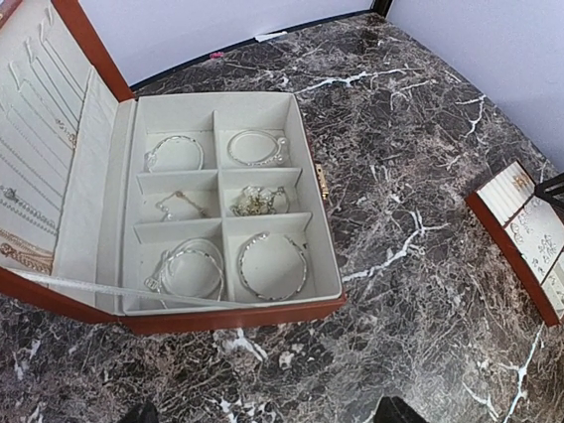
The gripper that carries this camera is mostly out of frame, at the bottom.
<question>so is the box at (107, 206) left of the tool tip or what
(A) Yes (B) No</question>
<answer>(A) Yes</answer>
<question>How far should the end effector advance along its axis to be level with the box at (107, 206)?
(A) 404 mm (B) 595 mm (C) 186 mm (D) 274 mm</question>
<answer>(C) 186 mm</answer>
